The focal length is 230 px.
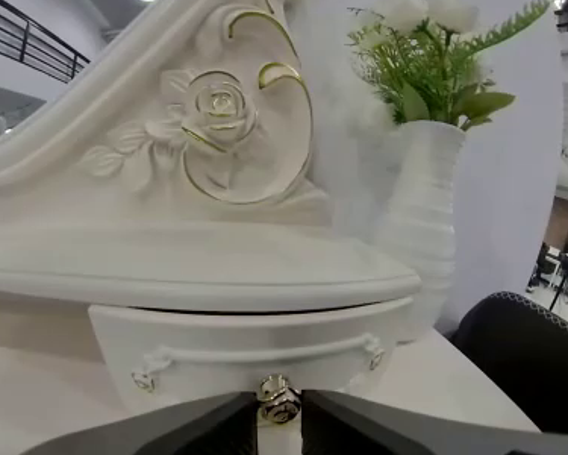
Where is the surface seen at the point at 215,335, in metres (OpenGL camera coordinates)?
(-0.030, -0.047, -0.090)

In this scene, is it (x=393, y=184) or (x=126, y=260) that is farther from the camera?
(x=393, y=184)

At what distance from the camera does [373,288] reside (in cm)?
11.0

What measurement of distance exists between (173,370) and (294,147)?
201mm

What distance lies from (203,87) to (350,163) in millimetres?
175

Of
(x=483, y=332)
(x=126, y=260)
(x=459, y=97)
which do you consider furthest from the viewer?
(x=483, y=332)

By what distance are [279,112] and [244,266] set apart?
160mm

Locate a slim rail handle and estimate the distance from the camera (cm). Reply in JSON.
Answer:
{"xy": [264, 358], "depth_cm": 9.3}

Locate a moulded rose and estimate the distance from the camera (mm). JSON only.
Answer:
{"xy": [218, 116], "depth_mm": 177}

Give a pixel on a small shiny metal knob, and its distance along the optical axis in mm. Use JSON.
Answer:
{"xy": [277, 404], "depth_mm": 87}

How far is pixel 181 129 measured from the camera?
0.611ft

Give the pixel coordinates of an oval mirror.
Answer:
(82, 25)

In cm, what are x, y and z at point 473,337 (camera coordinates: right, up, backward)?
(31.1, -16.3, -28.0)

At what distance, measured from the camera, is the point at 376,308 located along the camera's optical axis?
114 millimetres

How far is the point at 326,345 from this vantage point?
0.330ft

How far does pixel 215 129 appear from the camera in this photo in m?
0.18

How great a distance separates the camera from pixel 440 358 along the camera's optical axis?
180 millimetres

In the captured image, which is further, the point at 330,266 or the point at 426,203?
the point at 426,203

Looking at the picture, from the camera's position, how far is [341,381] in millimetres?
105

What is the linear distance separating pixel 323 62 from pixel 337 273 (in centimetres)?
24.3

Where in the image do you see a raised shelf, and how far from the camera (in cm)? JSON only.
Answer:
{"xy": [127, 267], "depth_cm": 9.7}

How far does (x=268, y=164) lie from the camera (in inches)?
8.54
